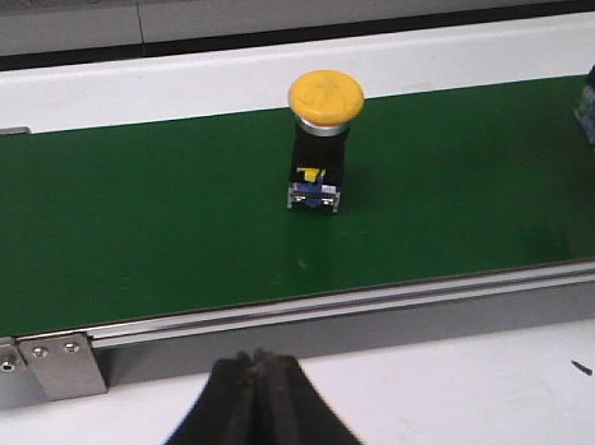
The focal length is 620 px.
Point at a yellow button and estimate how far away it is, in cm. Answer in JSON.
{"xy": [324, 96], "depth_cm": 31.0}
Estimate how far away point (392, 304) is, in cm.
34.3
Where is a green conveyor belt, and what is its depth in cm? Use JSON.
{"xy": [67, 230], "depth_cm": 35.5}
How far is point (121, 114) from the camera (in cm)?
51.4
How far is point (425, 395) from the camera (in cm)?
37.2
